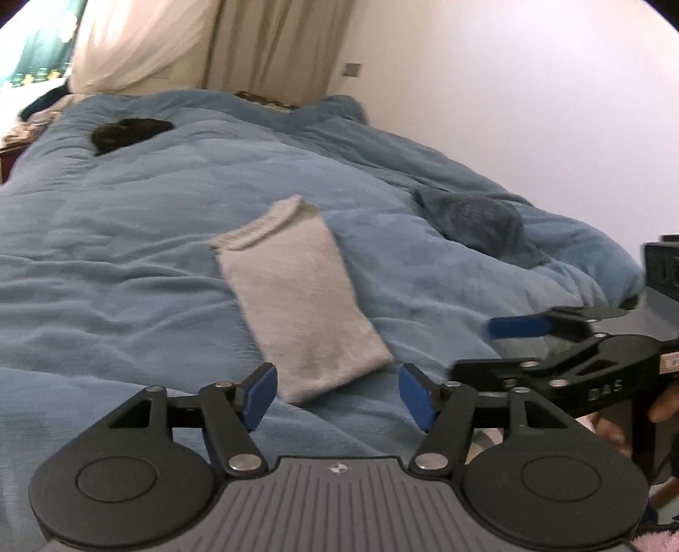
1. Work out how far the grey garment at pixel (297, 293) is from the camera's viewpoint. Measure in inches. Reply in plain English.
The camera is separated from the grey garment at pixel (297, 293) by 10.7 inches.
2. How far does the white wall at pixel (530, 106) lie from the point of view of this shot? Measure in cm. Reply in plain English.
In camera coordinates, the white wall at pixel (530, 106) has a depth of 82.7 centimeters.
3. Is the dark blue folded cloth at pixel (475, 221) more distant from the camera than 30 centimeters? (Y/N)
Y
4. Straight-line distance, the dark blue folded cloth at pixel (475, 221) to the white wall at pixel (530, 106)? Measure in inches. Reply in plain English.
The dark blue folded cloth at pixel (475, 221) and the white wall at pixel (530, 106) sit about 29.3 inches from each other.
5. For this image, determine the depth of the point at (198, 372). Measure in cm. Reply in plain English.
In camera coordinates, the point at (198, 372) has a depth of 21.7 centimeters.
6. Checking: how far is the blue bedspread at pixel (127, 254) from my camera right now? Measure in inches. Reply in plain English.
The estimated depth of the blue bedspread at pixel (127, 254) from the camera is 13.0 inches.
